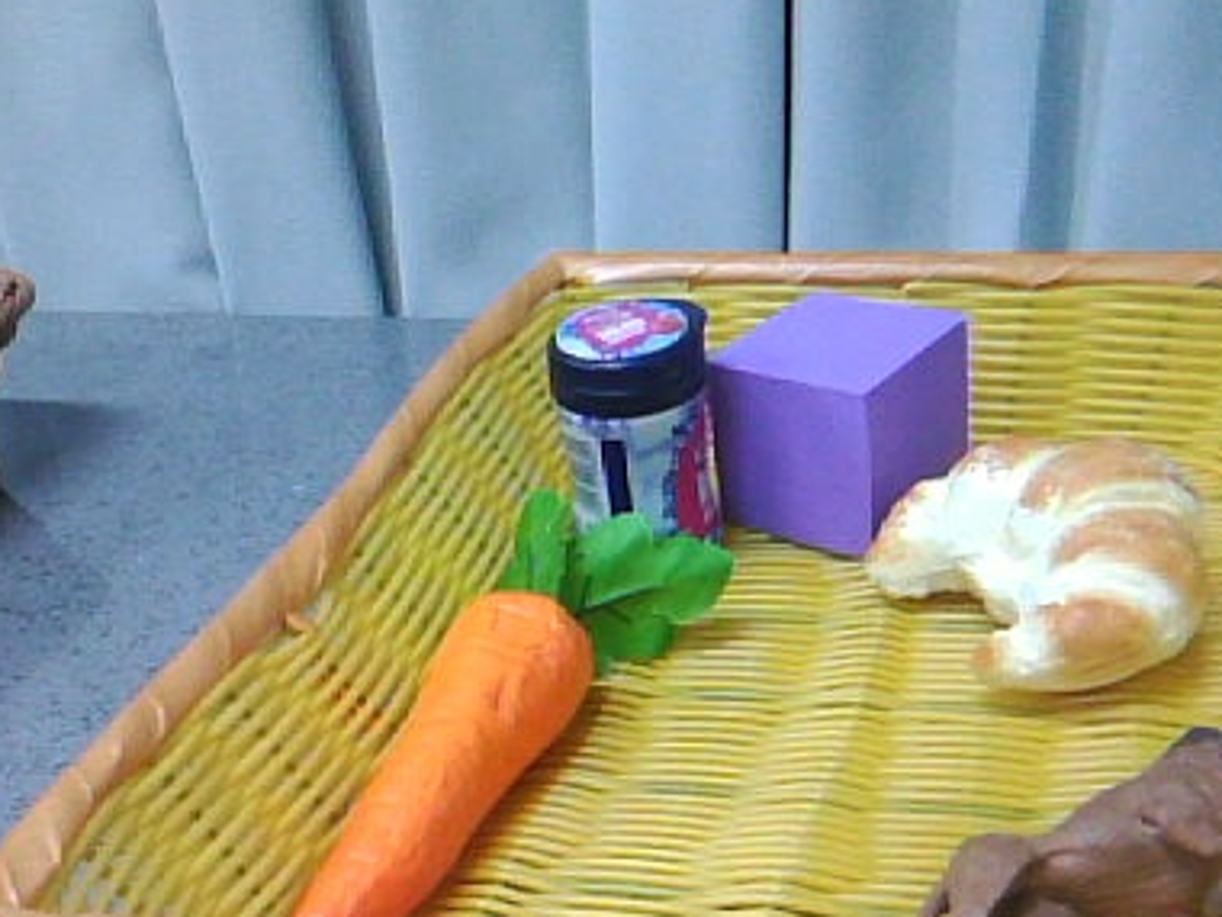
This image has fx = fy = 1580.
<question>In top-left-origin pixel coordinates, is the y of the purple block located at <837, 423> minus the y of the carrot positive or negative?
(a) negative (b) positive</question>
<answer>a</answer>
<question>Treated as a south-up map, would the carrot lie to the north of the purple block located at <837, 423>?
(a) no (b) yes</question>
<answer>b</answer>
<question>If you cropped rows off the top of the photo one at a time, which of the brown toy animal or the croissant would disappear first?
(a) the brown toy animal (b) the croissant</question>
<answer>b</answer>
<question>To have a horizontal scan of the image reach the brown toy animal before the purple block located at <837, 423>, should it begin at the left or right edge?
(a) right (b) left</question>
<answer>a</answer>
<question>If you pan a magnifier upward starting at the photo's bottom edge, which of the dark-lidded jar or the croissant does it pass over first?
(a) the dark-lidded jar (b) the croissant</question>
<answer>b</answer>
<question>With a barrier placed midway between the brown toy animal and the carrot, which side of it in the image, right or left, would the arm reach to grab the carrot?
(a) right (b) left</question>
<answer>b</answer>
